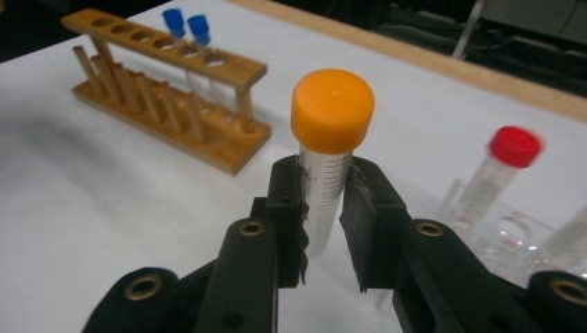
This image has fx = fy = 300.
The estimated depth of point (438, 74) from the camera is 45 centimetres.
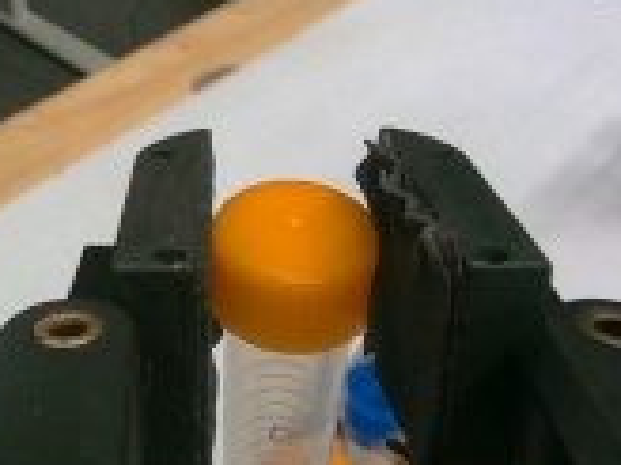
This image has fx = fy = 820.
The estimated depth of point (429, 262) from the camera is 8 centimetres.
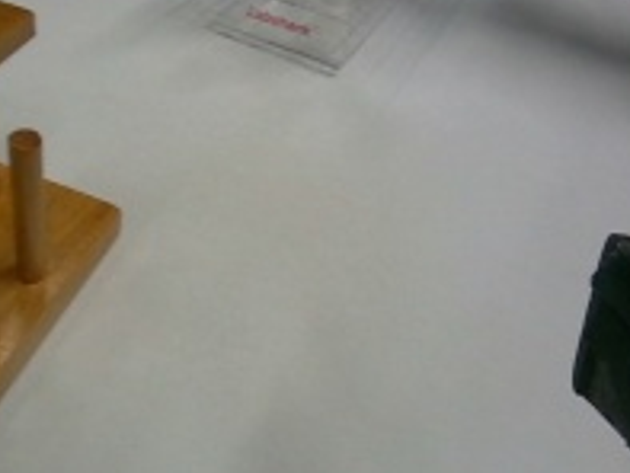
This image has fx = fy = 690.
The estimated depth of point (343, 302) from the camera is 26 centimetres.
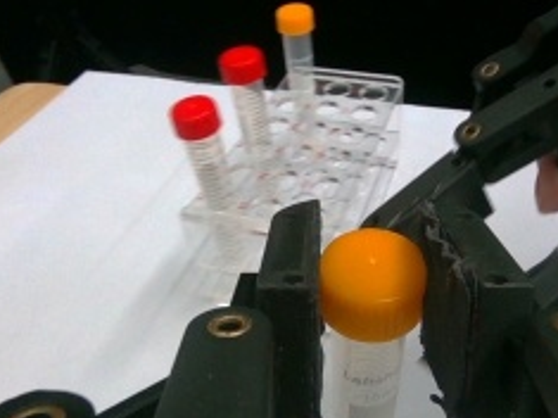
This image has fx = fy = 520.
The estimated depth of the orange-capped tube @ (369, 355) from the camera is 9 centimetres.
